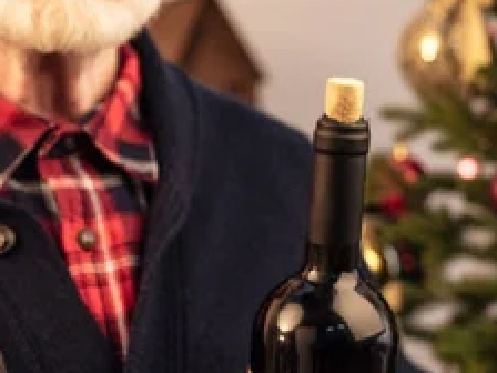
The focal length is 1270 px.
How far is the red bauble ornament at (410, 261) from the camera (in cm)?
181.2
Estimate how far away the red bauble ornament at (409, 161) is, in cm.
178.3
